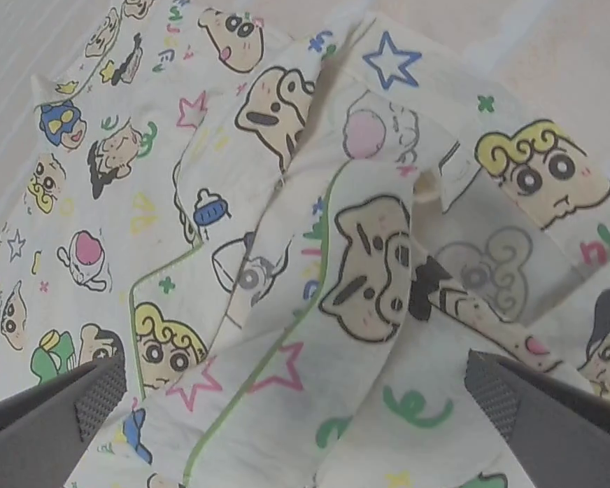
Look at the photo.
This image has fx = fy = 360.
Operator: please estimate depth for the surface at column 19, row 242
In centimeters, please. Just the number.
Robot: 25.8
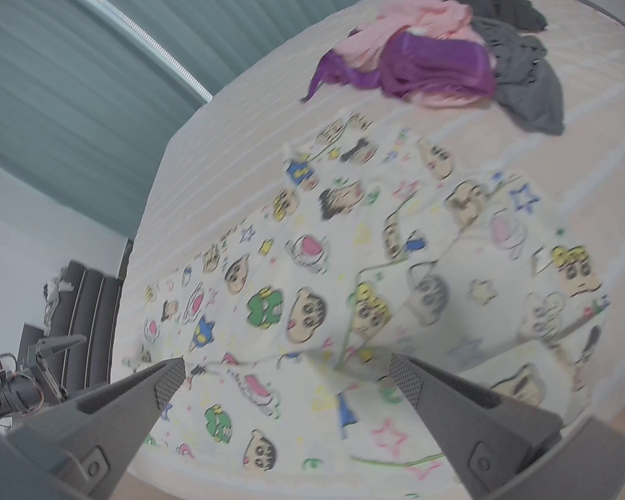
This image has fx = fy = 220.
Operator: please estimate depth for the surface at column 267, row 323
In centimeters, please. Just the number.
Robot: 23.2
